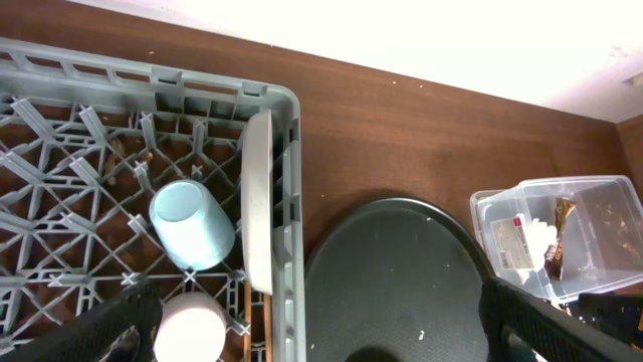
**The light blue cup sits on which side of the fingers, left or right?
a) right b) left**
b

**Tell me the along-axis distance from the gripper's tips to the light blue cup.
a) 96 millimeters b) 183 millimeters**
b

